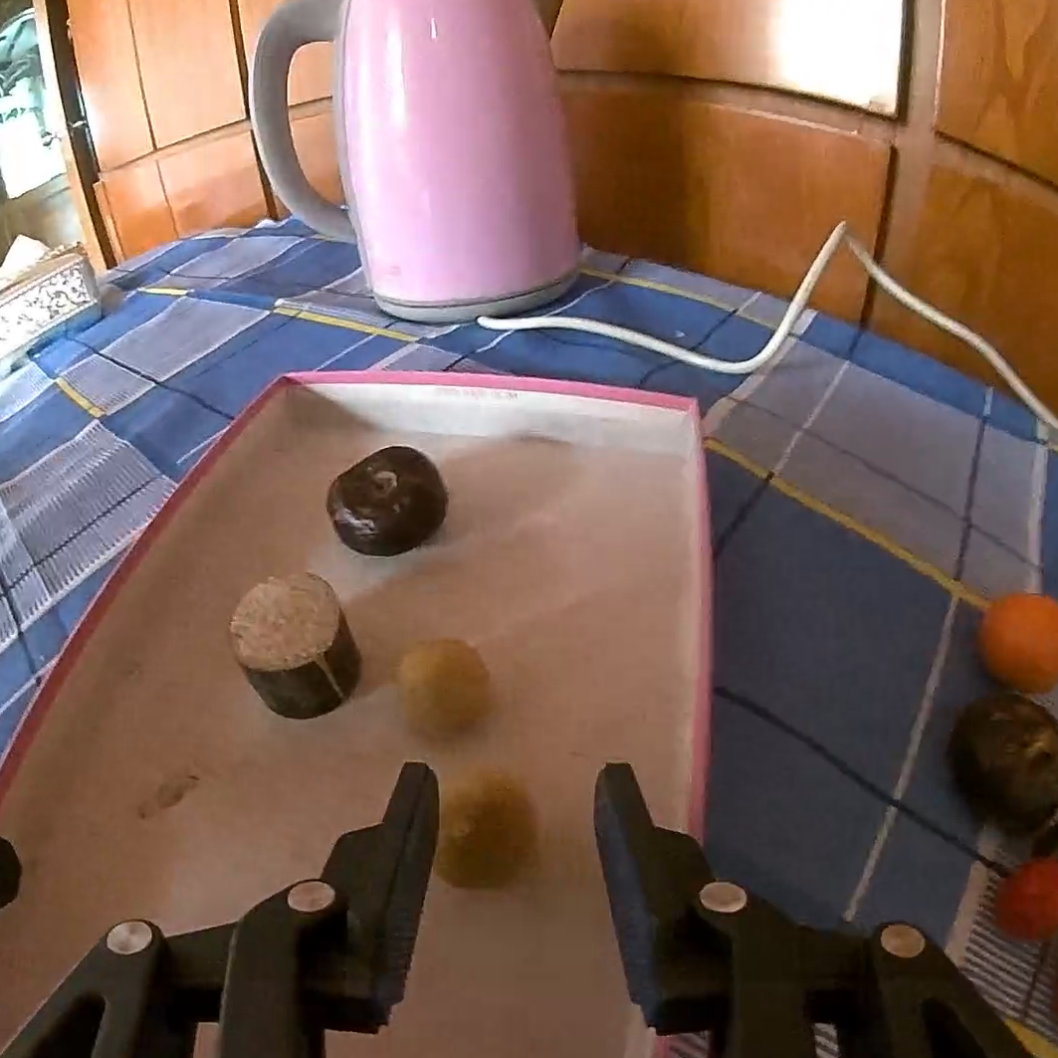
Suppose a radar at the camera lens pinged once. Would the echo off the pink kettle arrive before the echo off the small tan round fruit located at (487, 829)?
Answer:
No
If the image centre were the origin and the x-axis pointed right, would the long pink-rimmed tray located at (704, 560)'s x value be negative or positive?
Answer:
Positive
